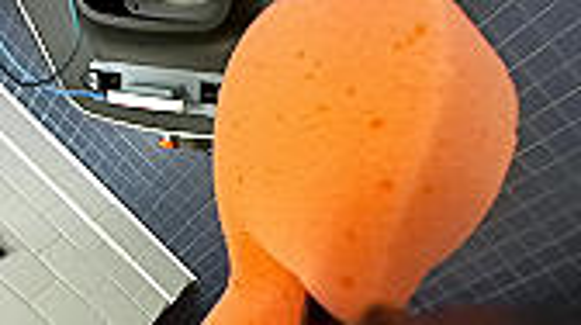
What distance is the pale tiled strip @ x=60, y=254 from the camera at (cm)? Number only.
83.4
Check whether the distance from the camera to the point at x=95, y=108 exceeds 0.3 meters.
yes
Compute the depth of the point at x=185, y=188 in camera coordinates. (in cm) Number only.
85.3
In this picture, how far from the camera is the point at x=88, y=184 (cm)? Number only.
92.8
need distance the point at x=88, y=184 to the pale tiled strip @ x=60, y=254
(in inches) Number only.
8.2
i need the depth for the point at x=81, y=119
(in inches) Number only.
33.2
